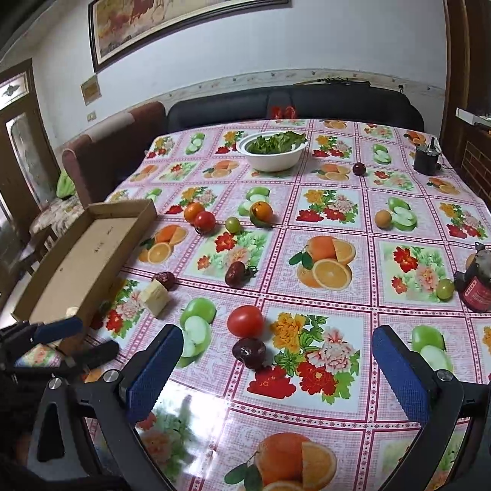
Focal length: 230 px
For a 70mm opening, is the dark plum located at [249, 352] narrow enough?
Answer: yes
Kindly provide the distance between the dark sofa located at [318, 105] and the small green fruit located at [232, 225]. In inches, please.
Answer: about 52.8in
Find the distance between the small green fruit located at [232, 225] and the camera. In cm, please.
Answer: about 32.6cm
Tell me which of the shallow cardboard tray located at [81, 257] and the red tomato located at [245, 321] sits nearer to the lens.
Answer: the red tomato
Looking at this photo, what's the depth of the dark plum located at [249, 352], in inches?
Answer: about 7.3in
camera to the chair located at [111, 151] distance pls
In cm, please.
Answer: about 113.0cm
